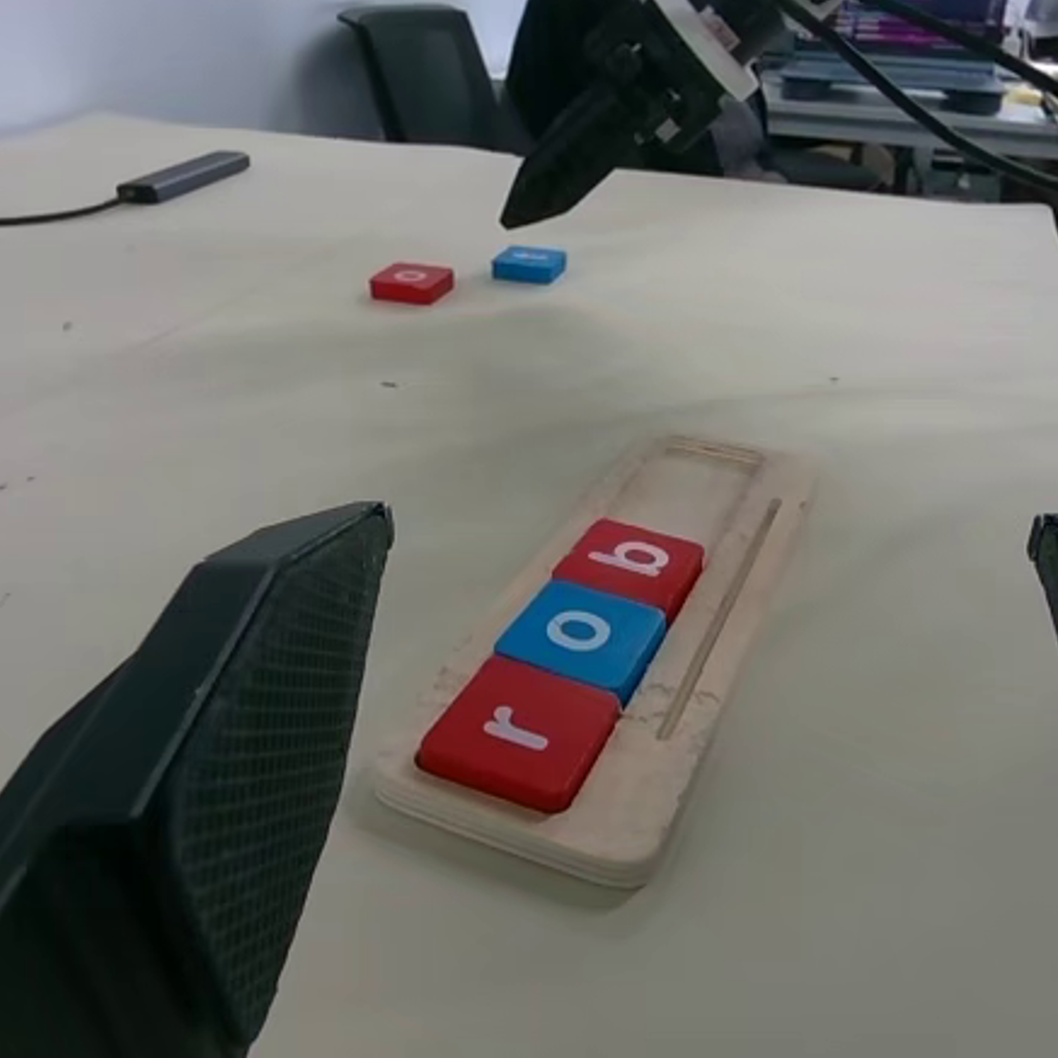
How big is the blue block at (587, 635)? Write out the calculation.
True span: about 3.6 cm
Endpoints: (523, 610), (649, 659)
Span in pixels = sqrt((649 - 523)^2 + (659 - 610)^2) = 135 px
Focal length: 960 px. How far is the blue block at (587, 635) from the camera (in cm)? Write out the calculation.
Distance from the camera = focal length * true span / span in pixels = 960 * 3.6 / 135 = 25.6 cm
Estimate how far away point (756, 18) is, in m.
0.375
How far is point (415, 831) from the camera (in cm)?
20.6
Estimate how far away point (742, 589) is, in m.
0.282
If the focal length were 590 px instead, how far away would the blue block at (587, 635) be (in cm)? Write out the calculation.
Distance from the camera = focal length * true span / span in pixels = 590 * 3.6 / 135 = 15.7 cm
